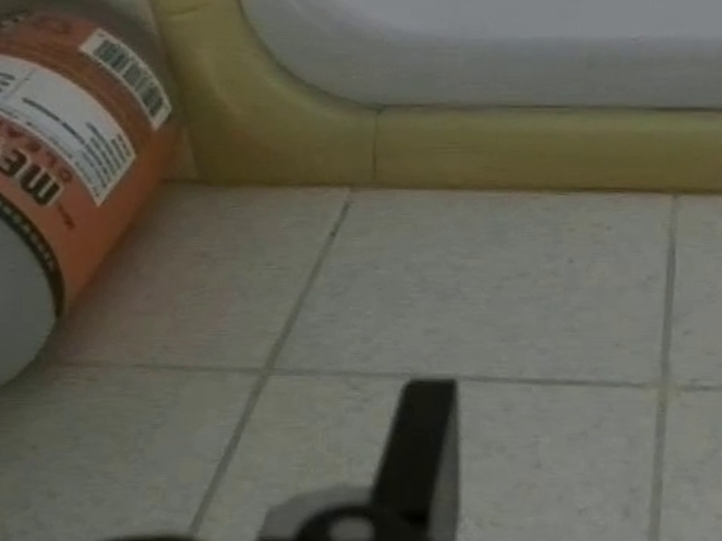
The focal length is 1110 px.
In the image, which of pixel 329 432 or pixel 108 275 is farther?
pixel 108 275

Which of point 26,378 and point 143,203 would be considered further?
point 143,203

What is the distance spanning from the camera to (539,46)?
1.197 feet

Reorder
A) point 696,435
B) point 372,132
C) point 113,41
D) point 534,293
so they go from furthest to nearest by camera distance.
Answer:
1. point 372,132
2. point 113,41
3. point 534,293
4. point 696,435

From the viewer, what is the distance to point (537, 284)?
327 millimetres

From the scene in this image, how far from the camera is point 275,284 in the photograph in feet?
1.14

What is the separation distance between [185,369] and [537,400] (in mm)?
101

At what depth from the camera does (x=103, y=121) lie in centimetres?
33.3

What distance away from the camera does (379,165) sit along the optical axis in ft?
1.25

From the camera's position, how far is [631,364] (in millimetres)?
293

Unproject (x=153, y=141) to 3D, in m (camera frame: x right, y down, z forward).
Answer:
(-0.061, -0.039, 0.354)

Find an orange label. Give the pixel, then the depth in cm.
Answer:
(15, 132), 30.9 cm

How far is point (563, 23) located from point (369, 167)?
0.08 m

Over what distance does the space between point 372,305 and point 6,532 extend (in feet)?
0.37

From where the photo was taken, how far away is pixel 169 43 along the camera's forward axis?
1.211 ft

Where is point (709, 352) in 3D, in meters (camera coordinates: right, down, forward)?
(0.094, 0.022, 0.291)

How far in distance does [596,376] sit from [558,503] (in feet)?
0.15

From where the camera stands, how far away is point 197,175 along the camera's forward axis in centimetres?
39.4
